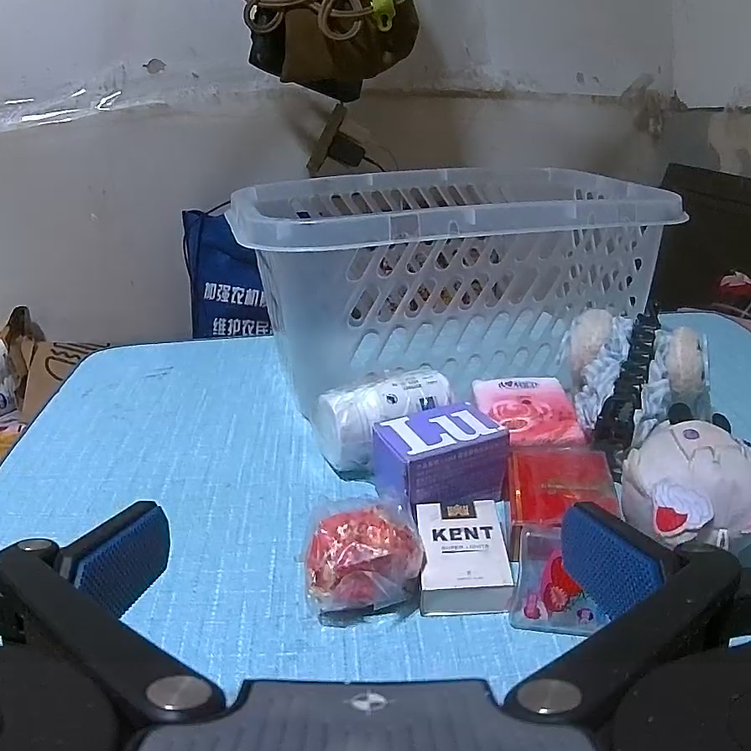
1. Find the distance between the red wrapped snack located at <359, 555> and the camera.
226 millimeters
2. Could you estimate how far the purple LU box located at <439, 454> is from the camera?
275 millimeters
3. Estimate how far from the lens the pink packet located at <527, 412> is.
323 millimeters
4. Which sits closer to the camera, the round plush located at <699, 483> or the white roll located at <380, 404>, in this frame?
the round plush
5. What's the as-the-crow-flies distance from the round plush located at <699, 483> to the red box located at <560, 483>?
65 millimeters
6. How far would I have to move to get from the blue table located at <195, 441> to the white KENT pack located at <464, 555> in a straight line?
192 millimeters
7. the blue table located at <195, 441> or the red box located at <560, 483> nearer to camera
the red box
